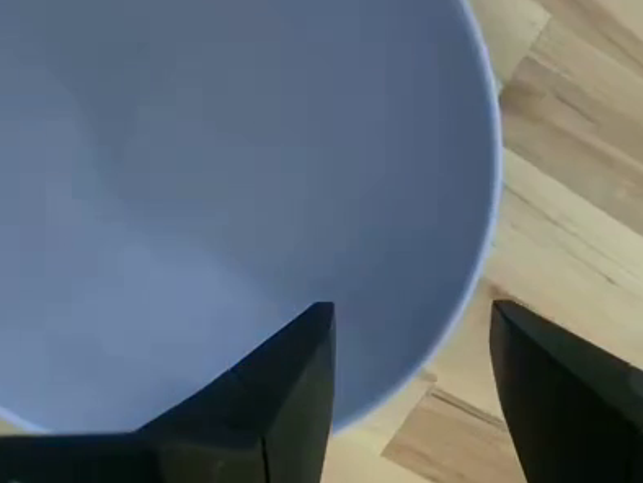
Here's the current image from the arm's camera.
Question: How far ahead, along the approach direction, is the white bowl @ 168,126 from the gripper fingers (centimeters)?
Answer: Around 8.4 centimeters forward.

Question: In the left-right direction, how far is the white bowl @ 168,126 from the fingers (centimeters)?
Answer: About 7.8 centimeters to the left, I think.

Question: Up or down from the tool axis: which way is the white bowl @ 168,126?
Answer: You'd move up.

